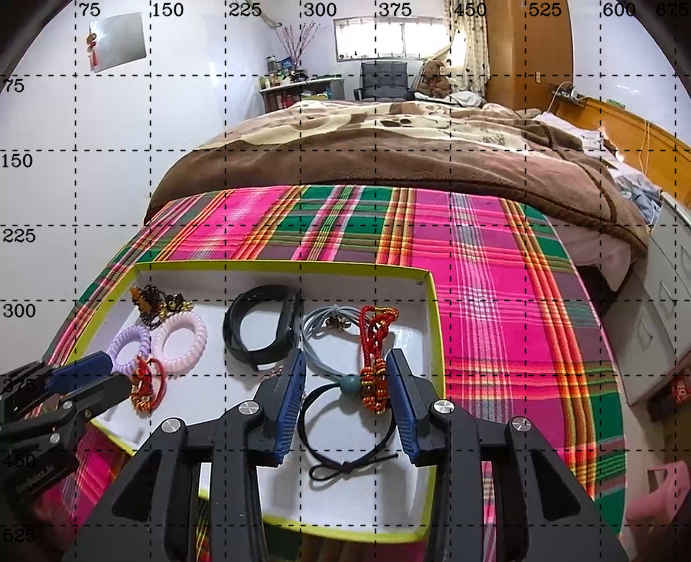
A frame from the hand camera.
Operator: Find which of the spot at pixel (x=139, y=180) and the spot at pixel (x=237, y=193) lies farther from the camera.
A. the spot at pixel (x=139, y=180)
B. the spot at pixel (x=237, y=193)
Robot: A.
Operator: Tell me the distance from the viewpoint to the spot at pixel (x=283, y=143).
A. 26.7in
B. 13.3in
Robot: A.
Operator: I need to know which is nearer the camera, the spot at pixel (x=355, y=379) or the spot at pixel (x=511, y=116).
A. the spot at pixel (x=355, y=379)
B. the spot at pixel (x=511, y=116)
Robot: A.
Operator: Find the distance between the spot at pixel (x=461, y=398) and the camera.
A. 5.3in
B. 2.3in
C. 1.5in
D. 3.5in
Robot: A.
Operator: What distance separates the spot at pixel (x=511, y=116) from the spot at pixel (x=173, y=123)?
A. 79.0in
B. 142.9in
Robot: A.
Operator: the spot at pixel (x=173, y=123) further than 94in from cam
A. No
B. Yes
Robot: A.
